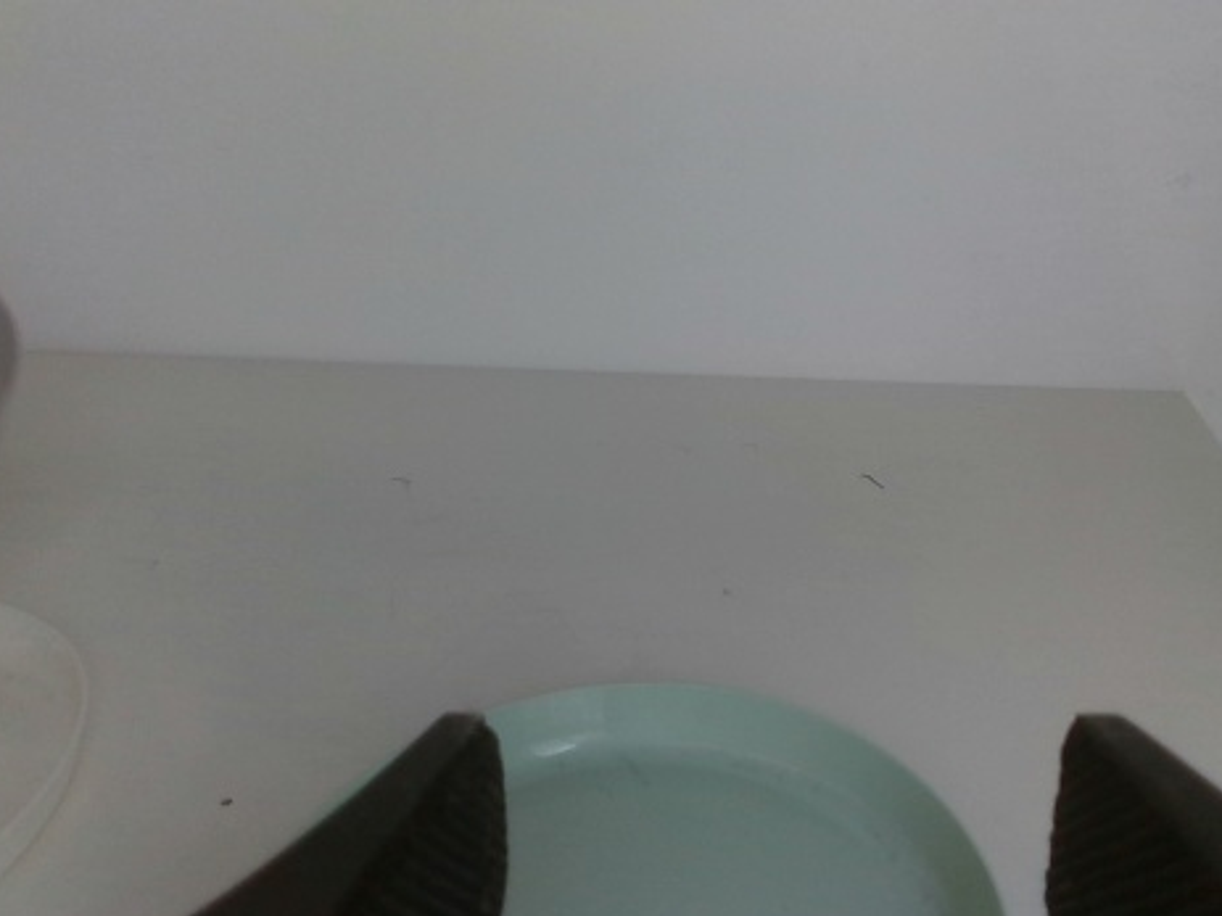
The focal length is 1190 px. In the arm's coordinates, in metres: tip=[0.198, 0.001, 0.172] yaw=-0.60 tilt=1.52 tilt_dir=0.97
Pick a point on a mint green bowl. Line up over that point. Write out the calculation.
Mint green bowl: pixel (724, 832)
Going straight down, the gripper lands: below the image
Offset right in the image ≈ -0.011 m
Offset up in the image ≈ 0.177 m
Image right, in the arm's axes = (cos(yaw), sin(yaw)) = (cos(-0.60), sin(-0.60)) = (0.825, -0.565)
Image up, in the arm's axes = (-sin(yaw), cos(yaw)) = (0.565, 0.825)
Move = offset right · image right + offset up · image up = -0.011 · (0.825, -0.565) + 0.177 · (0.565, 0.825) = (0.091, 0.152) m
Goal = tip + move = (0.198, 0.001) + (0.091, 0.152) = (0.289, 0.153) m
Length of the move = √(0.091² + 0.152²) = 0.177 m
Lined up before the move (within 0.02 m)? 0.177 ≥ 0.02, so no
